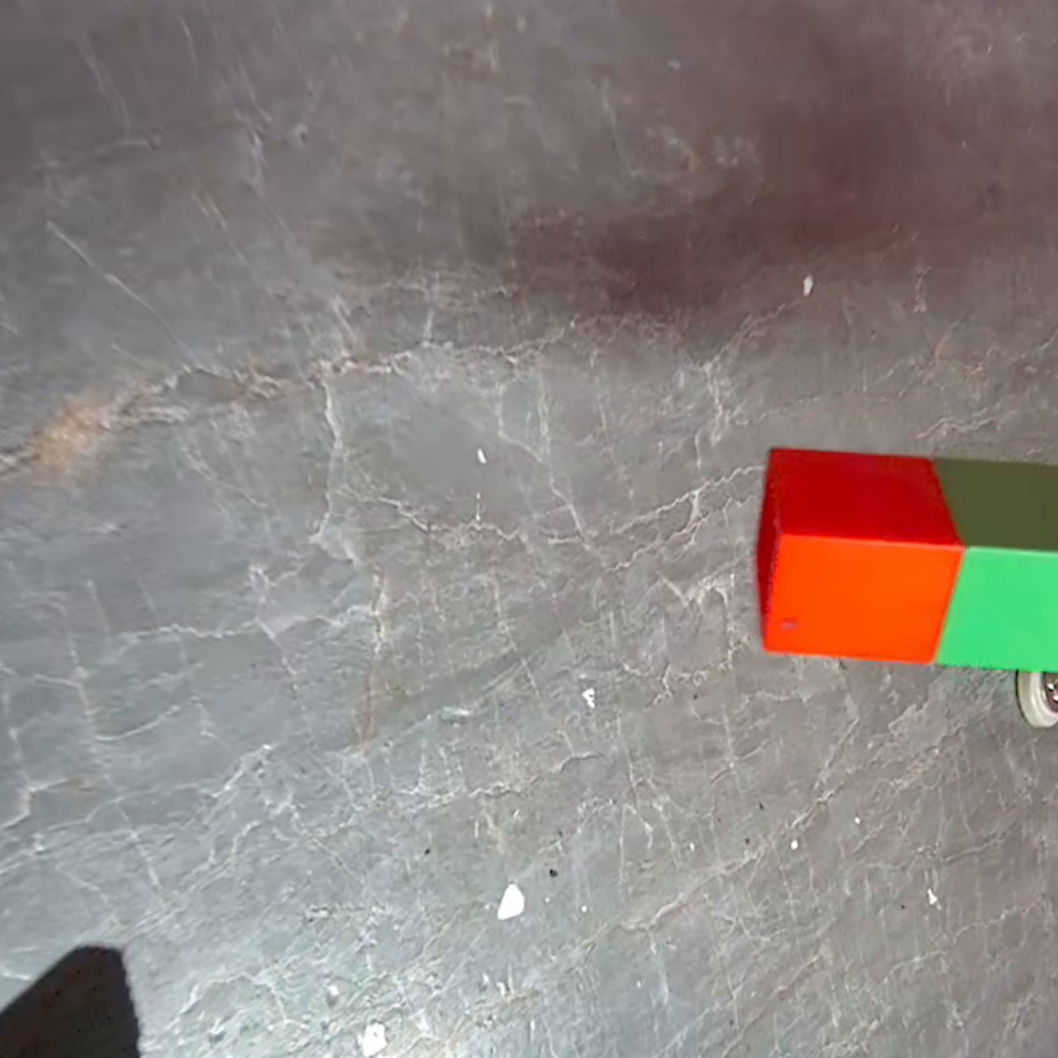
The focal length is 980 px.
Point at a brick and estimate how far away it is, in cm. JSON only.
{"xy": [859, 545], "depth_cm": 20.4}
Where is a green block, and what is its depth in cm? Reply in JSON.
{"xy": [1052, 558], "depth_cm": 20.3}
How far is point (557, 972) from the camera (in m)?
0.292
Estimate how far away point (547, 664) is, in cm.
29.9
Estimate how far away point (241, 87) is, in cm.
25.4
